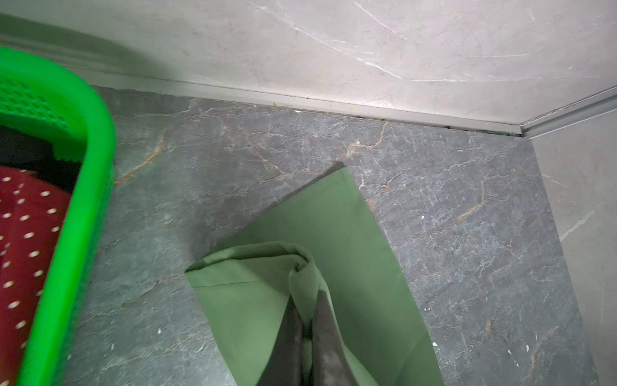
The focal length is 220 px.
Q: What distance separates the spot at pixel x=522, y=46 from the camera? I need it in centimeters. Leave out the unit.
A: 29.0
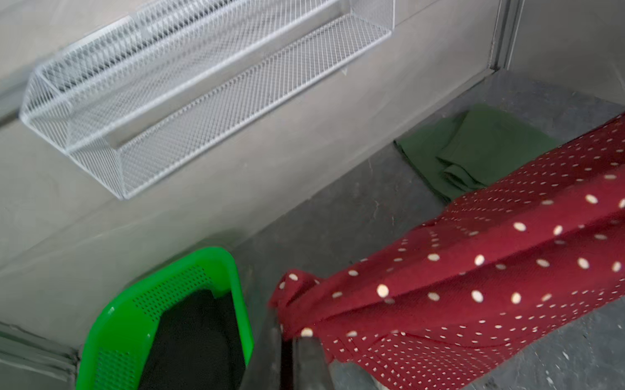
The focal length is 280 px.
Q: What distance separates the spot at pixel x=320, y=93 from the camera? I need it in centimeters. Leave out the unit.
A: 53.6
